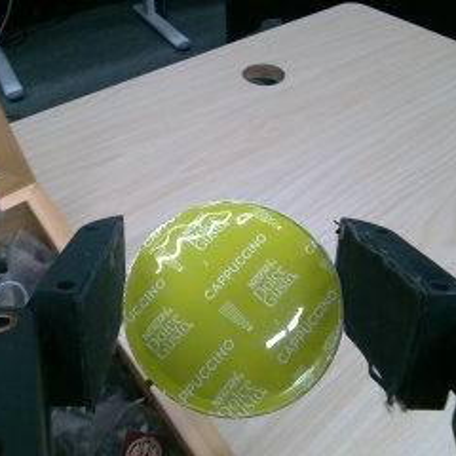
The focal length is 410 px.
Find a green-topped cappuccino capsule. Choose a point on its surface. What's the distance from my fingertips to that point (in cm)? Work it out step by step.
Where the fingertips would meet: at (231, 255), depth ≈ 11.4 cm
Green-topped cappuccino capsule: at (232, 312), depth ≈ 8.3 cm
Forward = object depth − fingertip depth = 8.3 − 11.4 = -3.1 cm
Right of the fingertips ≈ -0.2 cm
Down from the fingertips ≈ 0.9 cm
Straight-line distance = √(forward² + right² + down²) = √((-3.1)² + (-0.2)² + 0.9²) = 3.2 cm
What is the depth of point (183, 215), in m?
0.09
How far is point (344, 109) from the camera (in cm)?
43.1
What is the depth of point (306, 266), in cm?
8.8
